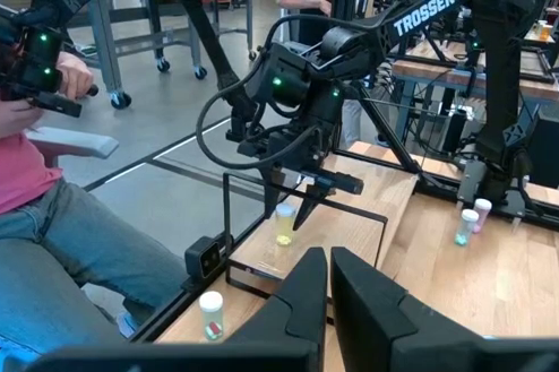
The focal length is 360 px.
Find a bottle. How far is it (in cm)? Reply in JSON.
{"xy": [470, 216], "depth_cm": 61.8}
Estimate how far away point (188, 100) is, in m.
3.947
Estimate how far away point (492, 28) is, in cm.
53.7
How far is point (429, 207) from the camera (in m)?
0.746
